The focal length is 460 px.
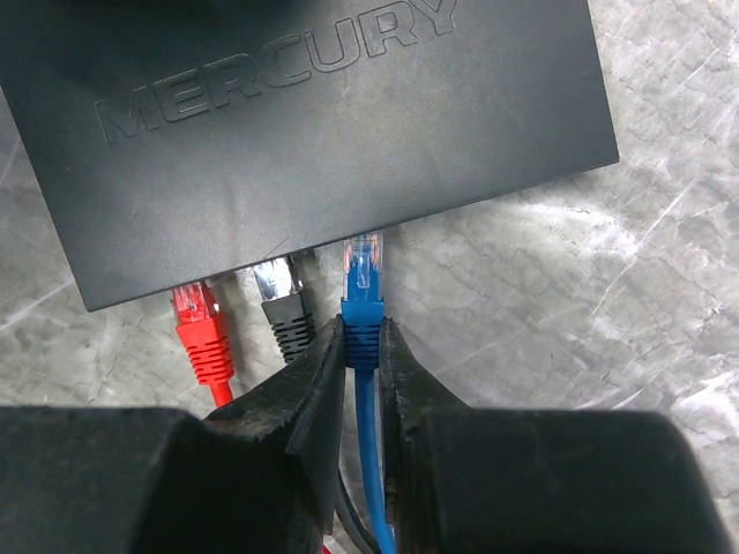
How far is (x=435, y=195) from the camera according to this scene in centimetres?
12.5

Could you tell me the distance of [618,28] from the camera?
13.7 centimetres

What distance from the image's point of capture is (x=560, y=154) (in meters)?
0.121

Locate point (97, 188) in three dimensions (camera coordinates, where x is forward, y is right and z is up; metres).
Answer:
(0.130, -0.081, 0.025)

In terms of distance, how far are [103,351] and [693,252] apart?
8.14 inches

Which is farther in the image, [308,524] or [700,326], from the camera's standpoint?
[700,326]

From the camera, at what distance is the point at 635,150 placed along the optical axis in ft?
0.467

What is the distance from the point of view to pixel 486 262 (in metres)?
0.151

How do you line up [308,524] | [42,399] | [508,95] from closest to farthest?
[308,524] → [508,95] → [42,399]

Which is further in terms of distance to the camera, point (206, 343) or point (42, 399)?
point (42, 399)

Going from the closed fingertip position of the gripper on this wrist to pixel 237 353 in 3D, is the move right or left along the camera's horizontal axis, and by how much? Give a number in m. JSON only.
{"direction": "left", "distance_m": 0.045}

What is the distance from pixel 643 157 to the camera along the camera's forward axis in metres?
0.142

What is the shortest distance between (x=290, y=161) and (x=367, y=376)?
69 millimetres

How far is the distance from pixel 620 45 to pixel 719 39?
29 mm

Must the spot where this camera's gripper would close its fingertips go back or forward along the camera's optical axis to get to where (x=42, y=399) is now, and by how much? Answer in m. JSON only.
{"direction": "forward", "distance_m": 0.020}

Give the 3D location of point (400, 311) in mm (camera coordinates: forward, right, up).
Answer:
(155, 7, -12)

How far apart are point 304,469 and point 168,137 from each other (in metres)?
0.101

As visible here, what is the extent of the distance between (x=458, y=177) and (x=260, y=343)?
0.293 feet

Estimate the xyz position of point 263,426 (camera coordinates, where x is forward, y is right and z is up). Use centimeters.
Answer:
(6.6, -1.7, -2.2)

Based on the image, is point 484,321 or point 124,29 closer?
point 124,29

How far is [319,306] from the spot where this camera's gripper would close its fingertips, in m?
0.018

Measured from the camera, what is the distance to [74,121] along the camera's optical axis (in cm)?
12.7

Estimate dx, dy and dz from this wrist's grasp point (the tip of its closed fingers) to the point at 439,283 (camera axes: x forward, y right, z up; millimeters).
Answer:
(4, 26, 15)

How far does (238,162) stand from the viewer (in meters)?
0.126

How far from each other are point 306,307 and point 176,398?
6.6cm

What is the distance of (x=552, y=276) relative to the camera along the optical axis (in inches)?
5.91

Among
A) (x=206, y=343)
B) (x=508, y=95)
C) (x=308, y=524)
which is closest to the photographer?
(x=308, y=524)
